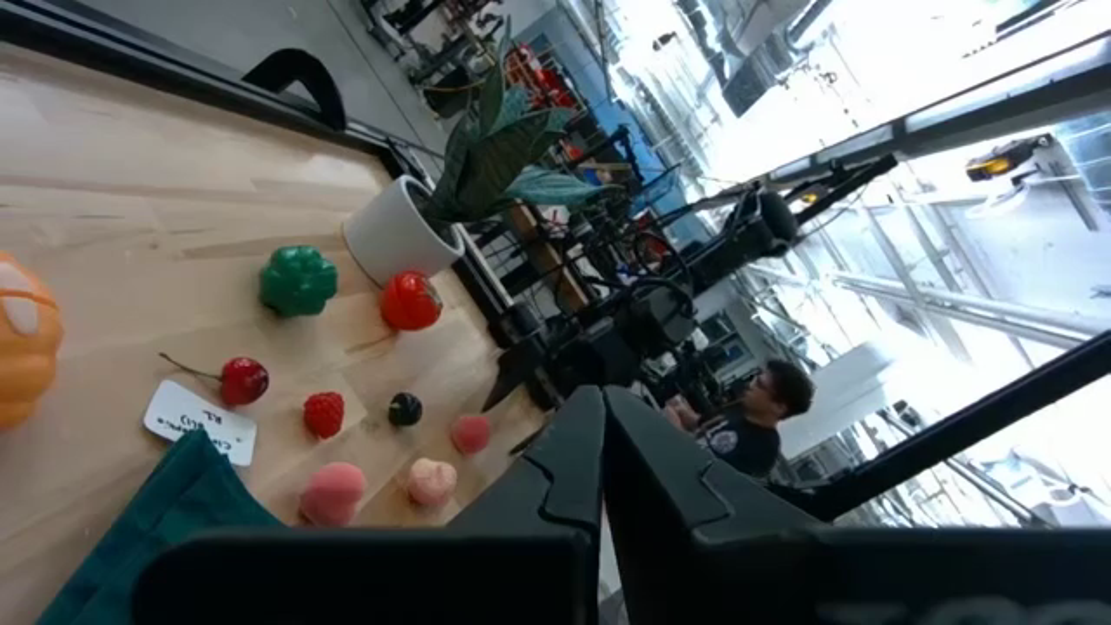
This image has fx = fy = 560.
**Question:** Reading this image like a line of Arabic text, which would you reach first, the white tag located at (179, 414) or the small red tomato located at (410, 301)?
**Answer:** the small red tomato

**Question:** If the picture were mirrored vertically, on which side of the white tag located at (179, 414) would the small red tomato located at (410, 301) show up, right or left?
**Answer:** right

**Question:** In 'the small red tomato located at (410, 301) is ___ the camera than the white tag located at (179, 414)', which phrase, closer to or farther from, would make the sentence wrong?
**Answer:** closer to

